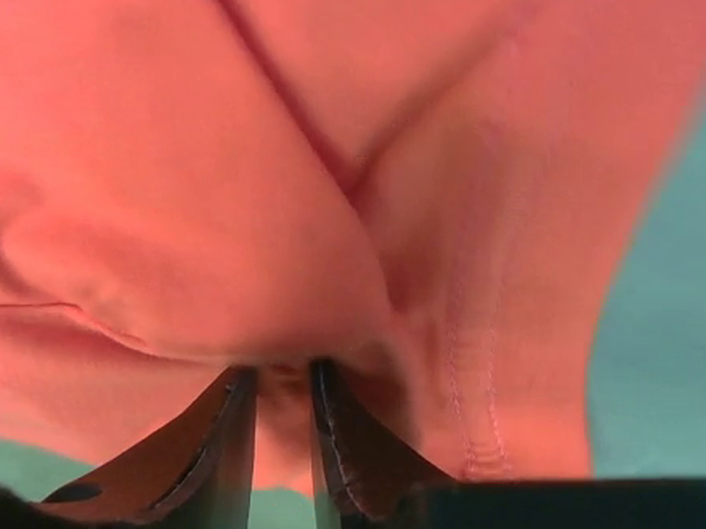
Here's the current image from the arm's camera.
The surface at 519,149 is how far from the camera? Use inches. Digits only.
4.9
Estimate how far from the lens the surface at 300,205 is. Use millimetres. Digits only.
135
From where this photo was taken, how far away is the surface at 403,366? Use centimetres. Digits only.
15.3
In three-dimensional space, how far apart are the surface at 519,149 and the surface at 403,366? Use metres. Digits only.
0.058
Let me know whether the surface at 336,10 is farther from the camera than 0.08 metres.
Yep
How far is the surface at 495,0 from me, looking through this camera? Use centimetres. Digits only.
10.8
